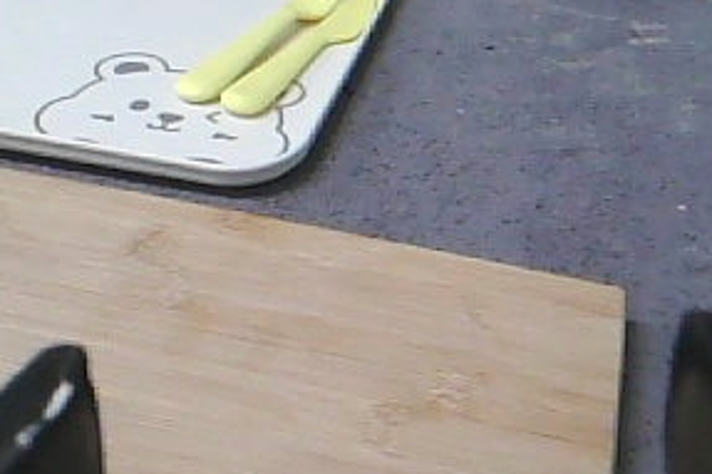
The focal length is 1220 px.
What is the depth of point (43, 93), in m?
0.57
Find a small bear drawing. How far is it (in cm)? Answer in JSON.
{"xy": [132, 112], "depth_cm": 55.6}
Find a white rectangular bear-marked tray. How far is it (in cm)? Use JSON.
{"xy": [38, 33], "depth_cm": 62.3}
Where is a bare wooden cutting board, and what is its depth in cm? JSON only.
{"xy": [358, 425], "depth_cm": 36.7}
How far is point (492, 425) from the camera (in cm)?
37.1
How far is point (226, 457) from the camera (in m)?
0.35
